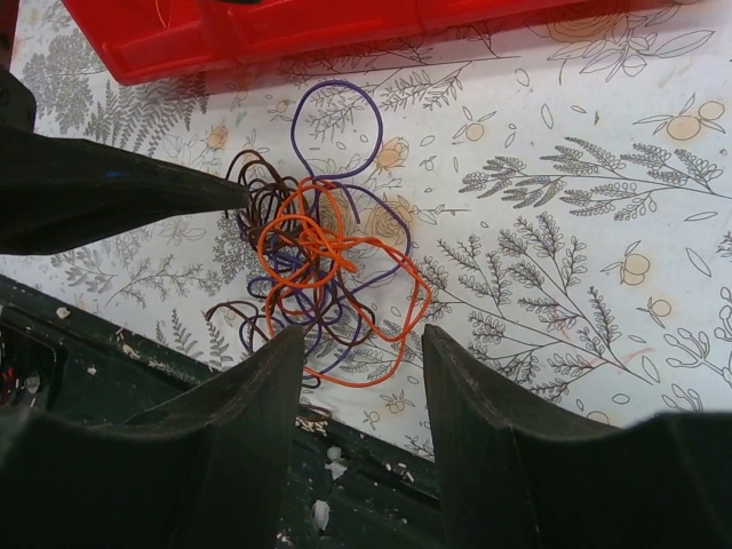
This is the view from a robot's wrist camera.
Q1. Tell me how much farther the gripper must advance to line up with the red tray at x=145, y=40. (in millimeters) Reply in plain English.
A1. The along-axis distance from the fingertips to the red tray at x=145, y=40 works out to 230 millimeters.

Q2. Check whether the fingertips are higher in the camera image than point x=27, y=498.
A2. Yes.

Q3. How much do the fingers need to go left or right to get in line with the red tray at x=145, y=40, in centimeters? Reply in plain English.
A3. The lateral offset of the red tray at x=145, y=40 from the gripper fingertips is 14.6 centimeters to the left.

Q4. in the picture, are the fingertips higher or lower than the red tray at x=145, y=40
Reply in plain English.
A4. In the picture, the fingertips appear lower than the red tray at x=145, y=40.

